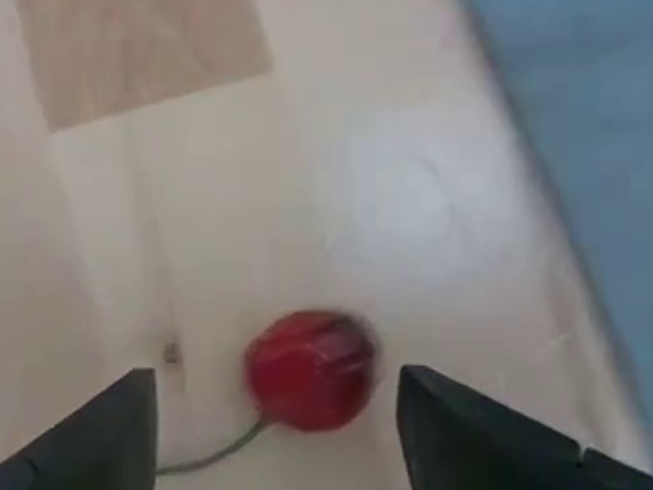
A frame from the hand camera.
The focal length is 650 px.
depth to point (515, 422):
3.4 inches.
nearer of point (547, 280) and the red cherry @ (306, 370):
The red cherry @ (306, 370).
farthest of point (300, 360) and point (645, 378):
Point (645, 378).
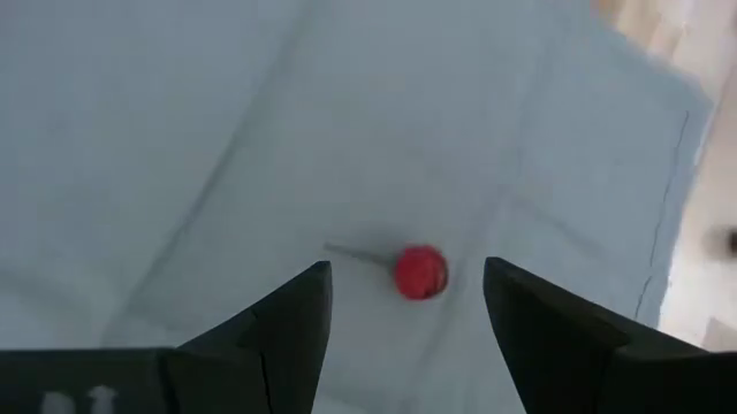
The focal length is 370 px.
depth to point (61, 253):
5.0 inches.
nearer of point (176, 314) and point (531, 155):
Point (176, 314).
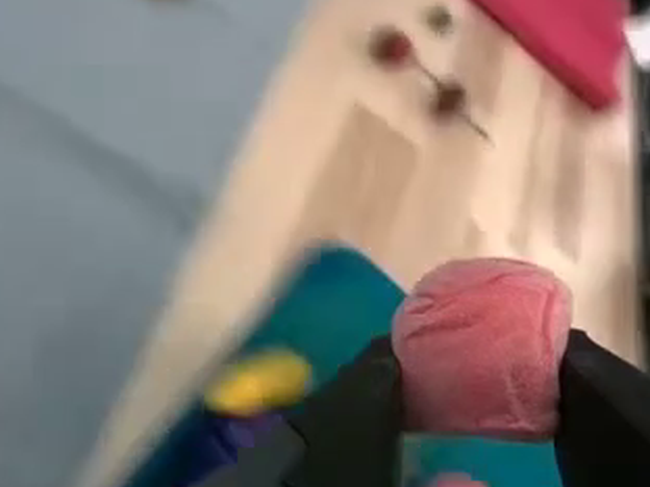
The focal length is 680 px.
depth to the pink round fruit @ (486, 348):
3.7 inches.
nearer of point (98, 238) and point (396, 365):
Point (396, 365).
